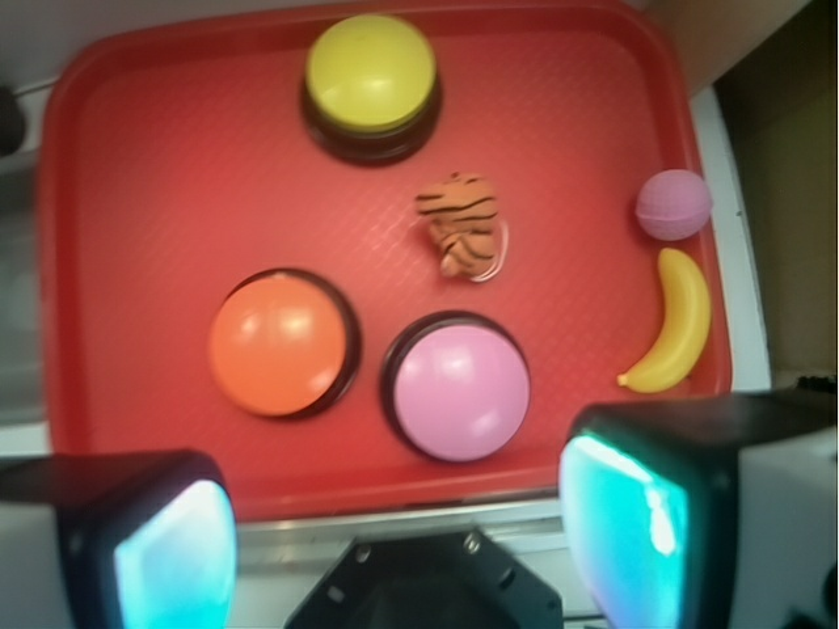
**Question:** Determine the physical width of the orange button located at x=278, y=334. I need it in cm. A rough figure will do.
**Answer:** Looks like 7 centimetres.

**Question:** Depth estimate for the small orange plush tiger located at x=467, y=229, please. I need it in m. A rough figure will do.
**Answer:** Depth: 0.23 metres.

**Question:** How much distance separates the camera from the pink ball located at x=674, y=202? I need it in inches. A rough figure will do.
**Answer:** It's 9 inches away.

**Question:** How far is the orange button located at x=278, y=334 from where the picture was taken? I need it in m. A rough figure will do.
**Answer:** 0.23 metres from the camera.

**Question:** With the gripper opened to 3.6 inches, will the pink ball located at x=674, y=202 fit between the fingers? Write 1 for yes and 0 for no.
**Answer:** 1

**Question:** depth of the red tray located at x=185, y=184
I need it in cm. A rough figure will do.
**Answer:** 26 centimetres.

